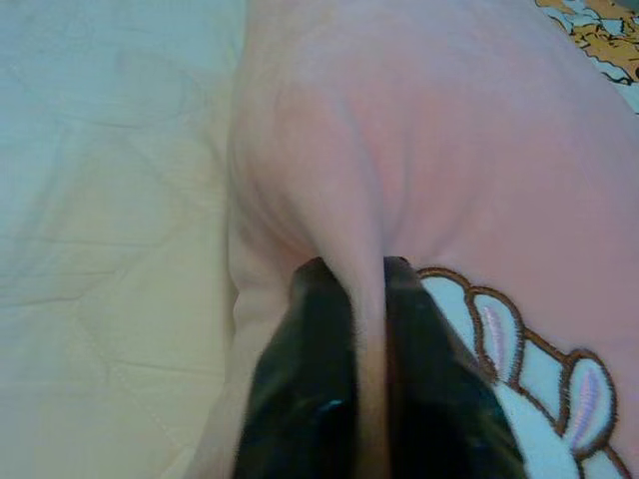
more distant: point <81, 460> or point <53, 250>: point <53, 250>
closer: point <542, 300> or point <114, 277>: point <542, 300>
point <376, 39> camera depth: 13.3 centimeters
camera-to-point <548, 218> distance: 12.9 centimeters
